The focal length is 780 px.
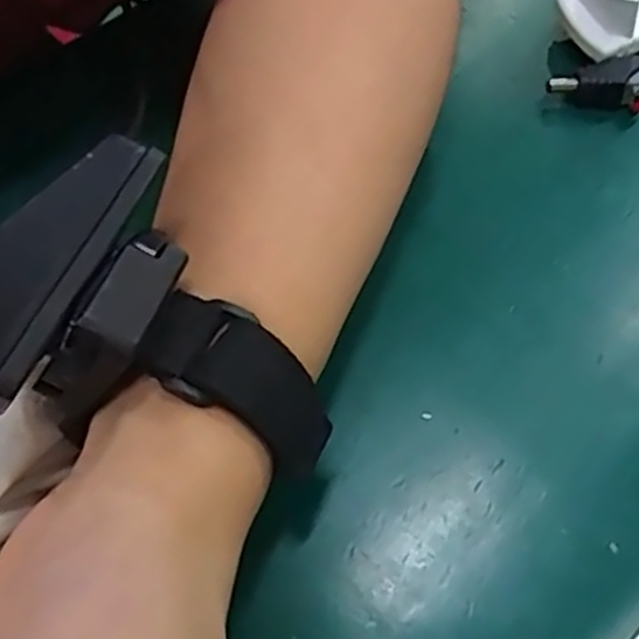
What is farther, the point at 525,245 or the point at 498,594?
the point at 525,245

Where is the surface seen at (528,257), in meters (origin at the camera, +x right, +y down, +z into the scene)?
(0.074, -0.022, 0.267)

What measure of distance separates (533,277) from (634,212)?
5.0 cm

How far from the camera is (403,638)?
0.216m

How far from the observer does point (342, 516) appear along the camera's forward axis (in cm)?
23.2

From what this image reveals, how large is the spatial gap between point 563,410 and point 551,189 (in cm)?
8.8

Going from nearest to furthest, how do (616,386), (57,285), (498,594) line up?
1. (57,285)
2. (498,594)
3. (616,386)

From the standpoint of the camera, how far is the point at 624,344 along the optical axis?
249 mm

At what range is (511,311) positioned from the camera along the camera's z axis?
258mm

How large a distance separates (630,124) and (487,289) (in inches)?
3.79

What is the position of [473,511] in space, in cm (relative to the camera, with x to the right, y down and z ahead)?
(4.6, 5.7, 23.0)

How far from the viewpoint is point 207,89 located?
24.5 cm

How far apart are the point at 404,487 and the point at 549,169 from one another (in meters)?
0.133

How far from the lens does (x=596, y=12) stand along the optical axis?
0.955 feet

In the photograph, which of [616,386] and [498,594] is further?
[616,386]

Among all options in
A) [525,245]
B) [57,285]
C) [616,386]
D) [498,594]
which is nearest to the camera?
[57,285]

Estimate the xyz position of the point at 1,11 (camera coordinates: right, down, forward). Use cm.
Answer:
(-10.4, -10.3, 27.3)

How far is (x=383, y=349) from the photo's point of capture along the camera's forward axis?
255 mm

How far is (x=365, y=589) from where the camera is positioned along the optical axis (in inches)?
8.74

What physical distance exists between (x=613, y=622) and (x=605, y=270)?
115 mm

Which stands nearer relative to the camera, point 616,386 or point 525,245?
point 616,386

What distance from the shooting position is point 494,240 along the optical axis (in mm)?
272

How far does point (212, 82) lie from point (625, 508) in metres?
0.180
